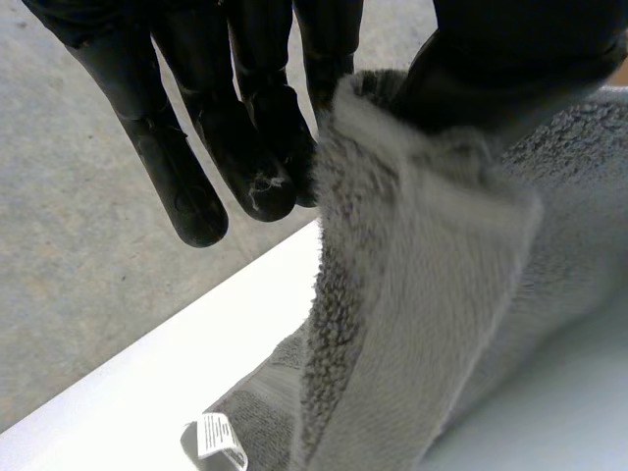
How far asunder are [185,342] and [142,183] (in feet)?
0.908

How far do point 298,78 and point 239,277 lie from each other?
0.437m

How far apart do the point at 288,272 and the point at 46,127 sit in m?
0.424

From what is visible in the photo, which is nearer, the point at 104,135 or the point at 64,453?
the point at 64,453

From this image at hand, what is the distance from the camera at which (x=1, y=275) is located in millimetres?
539

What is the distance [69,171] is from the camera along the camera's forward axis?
585 mm

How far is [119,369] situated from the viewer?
575 mm

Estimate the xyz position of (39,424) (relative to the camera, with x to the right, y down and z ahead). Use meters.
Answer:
(-0.377, 0.254, 0.523)

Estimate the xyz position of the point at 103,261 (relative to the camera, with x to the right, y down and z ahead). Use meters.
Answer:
(-0.338, 0.036, 0.612)

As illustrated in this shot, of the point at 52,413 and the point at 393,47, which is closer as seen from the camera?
the point at 52,413

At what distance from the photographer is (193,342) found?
0.556 m

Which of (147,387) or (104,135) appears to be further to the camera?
(104,135)

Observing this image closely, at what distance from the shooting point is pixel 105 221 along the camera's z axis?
614 mm

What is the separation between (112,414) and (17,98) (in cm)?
46.2

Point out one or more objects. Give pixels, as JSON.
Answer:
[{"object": "cloth", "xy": [413, 293]}]

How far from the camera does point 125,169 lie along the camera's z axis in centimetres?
62.9

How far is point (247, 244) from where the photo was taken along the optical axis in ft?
2.475

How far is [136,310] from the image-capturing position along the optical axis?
640 millimetres
